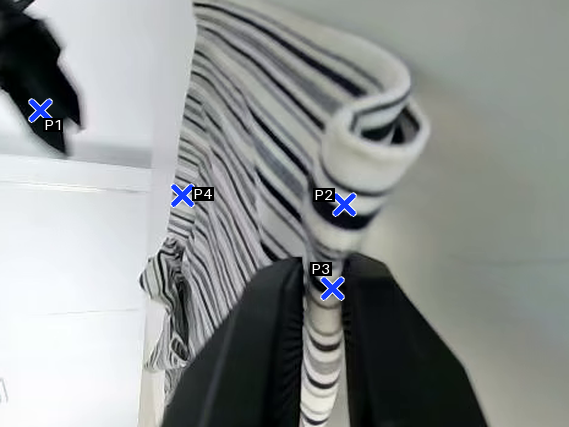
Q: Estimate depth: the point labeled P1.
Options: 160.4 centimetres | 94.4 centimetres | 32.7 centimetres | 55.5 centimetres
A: 32.7 centimetres
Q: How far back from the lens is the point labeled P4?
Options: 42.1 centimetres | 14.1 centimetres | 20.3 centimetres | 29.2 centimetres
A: 29.2 centimetres
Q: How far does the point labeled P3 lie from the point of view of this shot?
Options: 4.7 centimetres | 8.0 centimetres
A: 8.0 centimetres
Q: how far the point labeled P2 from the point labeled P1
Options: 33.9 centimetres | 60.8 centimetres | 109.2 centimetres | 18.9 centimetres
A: 33.9 centimetres
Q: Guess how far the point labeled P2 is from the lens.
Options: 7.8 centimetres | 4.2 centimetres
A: 7.8 centimetres
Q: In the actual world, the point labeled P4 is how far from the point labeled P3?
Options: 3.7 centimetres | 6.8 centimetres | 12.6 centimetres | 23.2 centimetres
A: 23.2 centimetres
